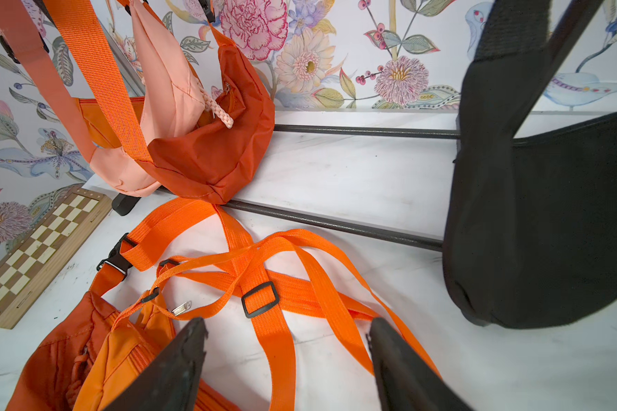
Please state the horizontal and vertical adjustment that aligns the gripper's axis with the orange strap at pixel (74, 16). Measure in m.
left 0.195 m; up 0.133 m
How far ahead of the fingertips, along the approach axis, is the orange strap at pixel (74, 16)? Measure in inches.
7.7 in
